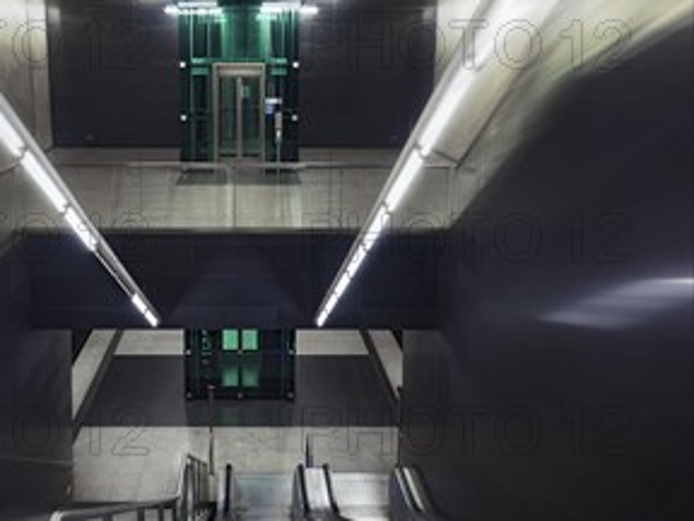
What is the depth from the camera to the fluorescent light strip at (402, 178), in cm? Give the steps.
Edges: (421, 153), (388, 209)
Real size across the line of sight ~ 35.2 cm
Apparent size = sqrt((421 - 388)**2 + (209 - 153)**2) = 65 px
Focal length ~ 840 px
Depth = focal length * real size / apparent size = 840 * 35.2 / 65 = 454.9 cm
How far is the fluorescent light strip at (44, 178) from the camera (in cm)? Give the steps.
Edges: (23, 154), (66, 209)
Real size across the line of sight ~ 36.0 cm
Apparent size = sqrt((66 - 23)**2 + (209 - 154)**2) = 70 px
Depth = focal length * real size / apparent size = 840 * 36.0 / 70 = 432.0 cm
